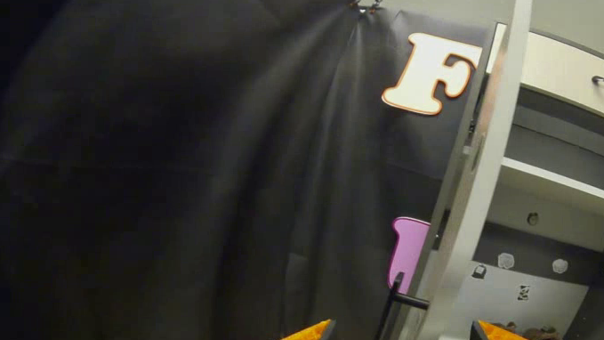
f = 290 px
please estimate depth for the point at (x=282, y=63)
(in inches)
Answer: 25.1 inches
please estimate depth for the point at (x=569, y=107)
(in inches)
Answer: 12.7 inches
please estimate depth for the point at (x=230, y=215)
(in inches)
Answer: 24.5 inches
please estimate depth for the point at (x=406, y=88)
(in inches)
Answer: 31.4 inches
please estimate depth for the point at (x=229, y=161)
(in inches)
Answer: 23.1 inches
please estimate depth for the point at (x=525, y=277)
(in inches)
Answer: 19.5 inches
